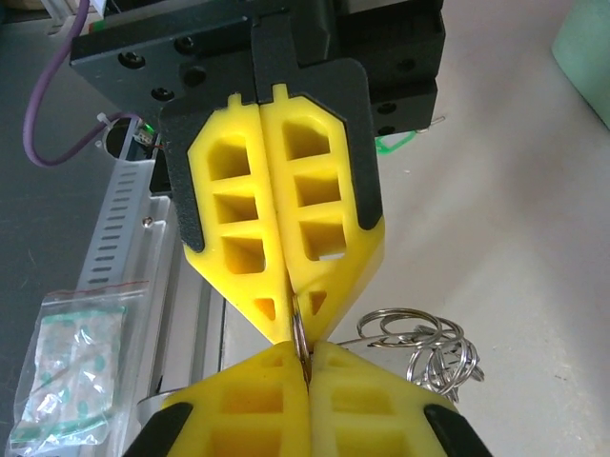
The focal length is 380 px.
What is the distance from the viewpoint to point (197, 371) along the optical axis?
0.27 meters

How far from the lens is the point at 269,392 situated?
0.07 meters

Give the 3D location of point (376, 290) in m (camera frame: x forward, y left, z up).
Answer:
(0.288, -0.056, -0.048)

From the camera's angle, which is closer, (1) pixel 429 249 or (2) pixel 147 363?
(2) pixel 147 363

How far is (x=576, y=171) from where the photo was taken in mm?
328

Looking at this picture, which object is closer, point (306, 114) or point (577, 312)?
point (306, 114)

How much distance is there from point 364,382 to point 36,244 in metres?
0.38

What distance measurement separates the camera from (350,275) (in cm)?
9.2

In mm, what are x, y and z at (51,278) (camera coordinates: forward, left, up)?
(323, 219, -44)

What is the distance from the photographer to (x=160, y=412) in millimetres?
61

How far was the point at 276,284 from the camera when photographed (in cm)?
9.4

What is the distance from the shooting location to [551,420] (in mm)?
229

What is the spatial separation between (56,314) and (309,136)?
0.974ft

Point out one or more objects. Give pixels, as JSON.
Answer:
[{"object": "keyring", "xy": [428, 354]}]

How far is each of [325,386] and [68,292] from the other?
316mm

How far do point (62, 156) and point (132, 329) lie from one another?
207 millimetres

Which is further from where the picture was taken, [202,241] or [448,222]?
[448,222]

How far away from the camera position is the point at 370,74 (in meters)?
0.12
